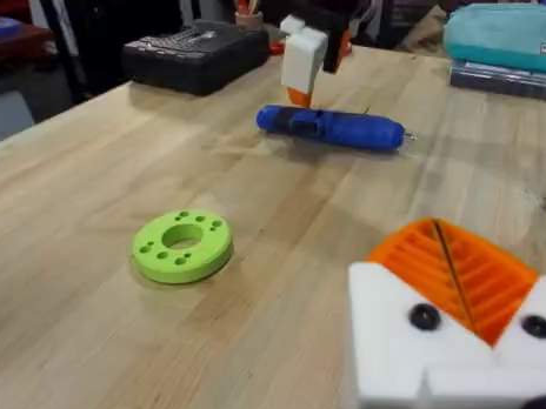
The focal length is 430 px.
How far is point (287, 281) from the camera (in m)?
0.386
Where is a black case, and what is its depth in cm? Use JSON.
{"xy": [190, 62], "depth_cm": 68.7}
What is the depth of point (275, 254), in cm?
41.4
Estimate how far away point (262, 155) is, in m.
0.565
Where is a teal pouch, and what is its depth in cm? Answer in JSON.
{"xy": [527, 37], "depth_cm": 72.6}
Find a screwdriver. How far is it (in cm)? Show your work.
Location: (350, 129)
Edge pixels: (257, 116), (403, 137)
Apparent size = sqrt((403 - 257)**2 + (137 - 116)**2) = 148 px
Actual size ~ 20.5 cm
Depth = focal length * actual size / apparent size = 430 * 20.5 / 148 = 59.6 cm
